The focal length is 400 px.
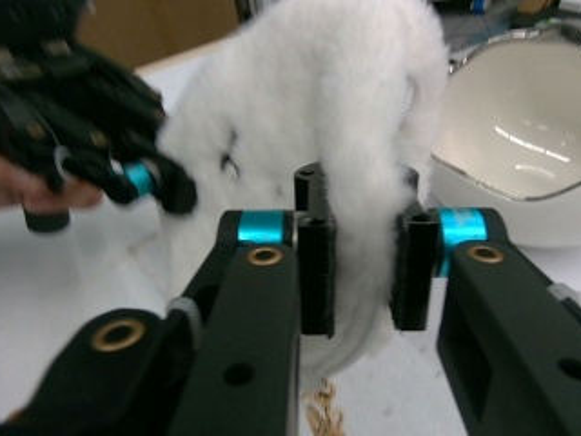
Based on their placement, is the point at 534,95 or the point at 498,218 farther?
the point at 534,95

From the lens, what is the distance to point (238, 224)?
9.3 cm

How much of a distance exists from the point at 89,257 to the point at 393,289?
26.6 centimetres

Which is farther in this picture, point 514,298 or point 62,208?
point 62,208

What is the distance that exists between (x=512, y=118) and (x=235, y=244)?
0.225 meters

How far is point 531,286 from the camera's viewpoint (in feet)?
0.209

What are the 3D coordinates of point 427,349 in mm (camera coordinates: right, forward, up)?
(73, 204, -70)

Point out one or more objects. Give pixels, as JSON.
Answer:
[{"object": "fur", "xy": [318, 100]}]

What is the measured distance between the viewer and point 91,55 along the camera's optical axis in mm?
223

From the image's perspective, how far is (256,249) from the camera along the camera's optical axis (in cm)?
7.8

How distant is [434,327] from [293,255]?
0.545 ft

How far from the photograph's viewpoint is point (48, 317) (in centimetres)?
26.4

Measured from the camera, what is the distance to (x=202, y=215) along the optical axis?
19.3 centimetres

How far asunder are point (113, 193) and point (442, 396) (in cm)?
18.1

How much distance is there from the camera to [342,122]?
0.099 metres

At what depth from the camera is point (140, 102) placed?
0.709ft

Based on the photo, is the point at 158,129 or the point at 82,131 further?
the point at 158,129

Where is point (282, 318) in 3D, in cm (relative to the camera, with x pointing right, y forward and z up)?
(-0.1, 6.1, -1.5)
